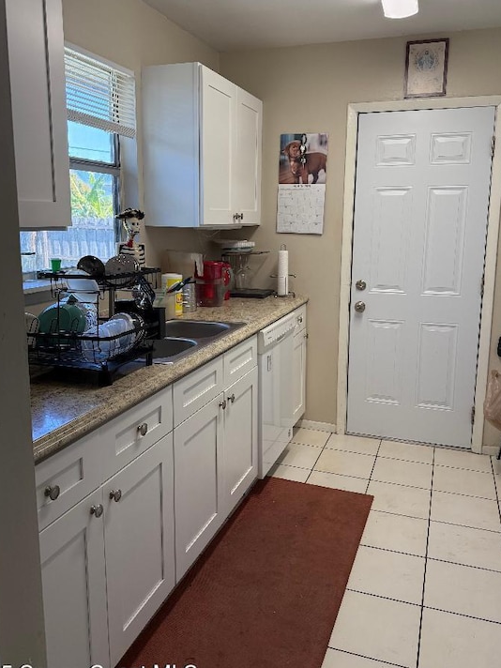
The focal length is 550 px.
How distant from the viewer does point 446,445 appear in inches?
142

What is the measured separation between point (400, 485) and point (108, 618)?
194 centimetres

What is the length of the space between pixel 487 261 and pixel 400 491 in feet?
4.75

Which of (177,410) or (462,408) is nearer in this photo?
(177,410)

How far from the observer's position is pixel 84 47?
7.57 ft

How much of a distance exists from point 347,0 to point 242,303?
1.70 metres

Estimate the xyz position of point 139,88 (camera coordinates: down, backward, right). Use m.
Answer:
(-1.25, -2.74, -0.56)

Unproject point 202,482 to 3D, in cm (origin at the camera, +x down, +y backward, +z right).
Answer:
(59, -222, -19)

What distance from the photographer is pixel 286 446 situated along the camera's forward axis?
342 cm

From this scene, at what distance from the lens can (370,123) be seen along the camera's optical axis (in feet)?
11.1

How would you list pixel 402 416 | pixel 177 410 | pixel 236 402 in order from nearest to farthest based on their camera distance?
1. pixel 177 410
2. pixel 236 402
3. pixel 402 416

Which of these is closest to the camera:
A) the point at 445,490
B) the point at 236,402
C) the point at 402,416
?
the point at 236,402

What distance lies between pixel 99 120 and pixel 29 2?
998 mm

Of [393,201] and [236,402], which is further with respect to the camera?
[393,201]

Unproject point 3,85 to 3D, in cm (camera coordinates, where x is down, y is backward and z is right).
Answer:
(-30, -65, -30)

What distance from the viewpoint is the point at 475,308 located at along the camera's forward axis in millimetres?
3389

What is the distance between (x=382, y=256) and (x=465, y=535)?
1.69 meters

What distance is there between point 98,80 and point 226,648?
93.7 inches

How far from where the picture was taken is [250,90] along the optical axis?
358 centimetres

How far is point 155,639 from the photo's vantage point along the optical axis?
6.41ft

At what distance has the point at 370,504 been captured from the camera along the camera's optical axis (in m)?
2.90

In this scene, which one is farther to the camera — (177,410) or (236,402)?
(236,402)

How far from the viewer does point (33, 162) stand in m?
1.50
